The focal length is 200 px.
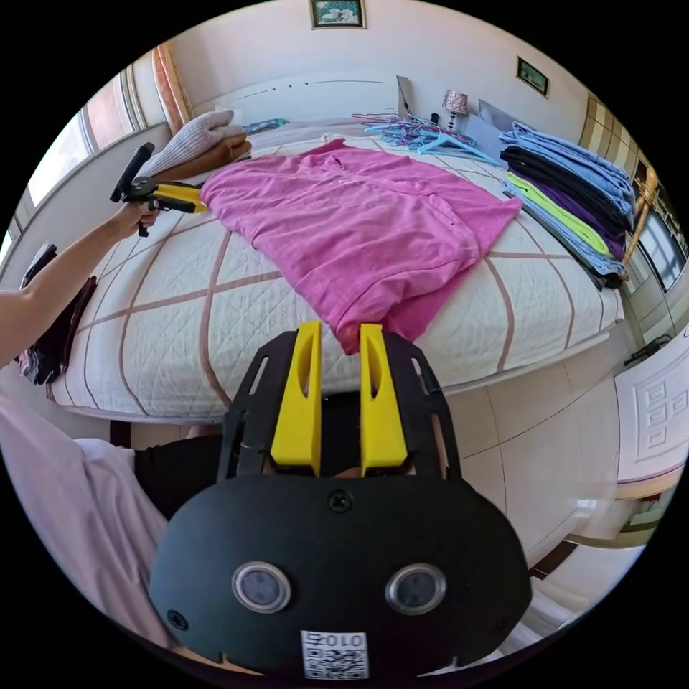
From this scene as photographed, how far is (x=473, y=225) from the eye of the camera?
24.2 centimetres

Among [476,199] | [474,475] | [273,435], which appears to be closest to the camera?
[273,435]

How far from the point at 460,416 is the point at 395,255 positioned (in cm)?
71.0

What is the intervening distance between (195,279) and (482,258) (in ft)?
1.262

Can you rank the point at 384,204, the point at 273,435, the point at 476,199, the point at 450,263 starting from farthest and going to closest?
the point at 476,199
the point at 384,204
the point at 450,263
the point at 273,435

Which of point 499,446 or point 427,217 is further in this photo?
point 499,446

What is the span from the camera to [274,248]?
0.199 metres

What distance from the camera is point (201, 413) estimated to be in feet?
0.749

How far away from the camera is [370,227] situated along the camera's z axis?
0.690 ft

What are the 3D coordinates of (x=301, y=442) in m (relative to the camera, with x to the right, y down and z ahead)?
(-0.015, 0.031, 0.064)

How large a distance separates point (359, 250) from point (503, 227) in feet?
0.960

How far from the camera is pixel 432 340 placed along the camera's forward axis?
0.200 m

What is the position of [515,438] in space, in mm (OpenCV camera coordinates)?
(722, 366, 612)

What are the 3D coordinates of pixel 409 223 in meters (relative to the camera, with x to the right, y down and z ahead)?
(0.080, -0.158, 0.210)

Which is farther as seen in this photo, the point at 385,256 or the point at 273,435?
the point at 385,256

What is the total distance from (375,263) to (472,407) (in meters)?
0.753

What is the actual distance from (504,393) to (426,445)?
930mm

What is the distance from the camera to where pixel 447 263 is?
182mm

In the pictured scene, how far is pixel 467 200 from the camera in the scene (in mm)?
280

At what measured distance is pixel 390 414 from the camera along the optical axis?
72mm

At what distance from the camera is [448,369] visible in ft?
0.732

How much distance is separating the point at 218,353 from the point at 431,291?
228mm

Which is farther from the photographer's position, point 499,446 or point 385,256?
point 499,446
